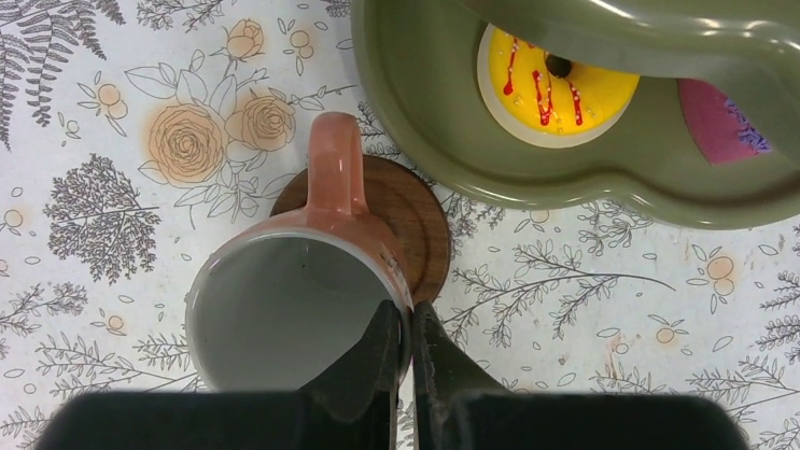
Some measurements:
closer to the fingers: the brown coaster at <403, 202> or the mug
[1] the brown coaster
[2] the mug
[2] the mug
